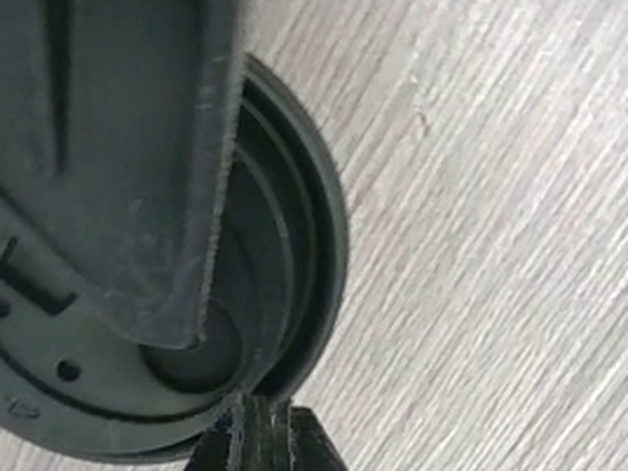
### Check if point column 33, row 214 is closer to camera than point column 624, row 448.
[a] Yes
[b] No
a

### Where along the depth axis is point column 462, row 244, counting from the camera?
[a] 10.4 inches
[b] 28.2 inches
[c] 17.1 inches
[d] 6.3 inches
a

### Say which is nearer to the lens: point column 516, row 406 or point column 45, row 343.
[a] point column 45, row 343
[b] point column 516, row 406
a

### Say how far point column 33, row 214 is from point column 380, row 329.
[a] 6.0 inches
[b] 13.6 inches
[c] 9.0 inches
a

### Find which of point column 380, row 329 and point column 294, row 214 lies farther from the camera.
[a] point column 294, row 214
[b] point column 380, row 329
b

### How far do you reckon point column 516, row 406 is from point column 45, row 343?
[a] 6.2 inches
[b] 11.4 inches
a

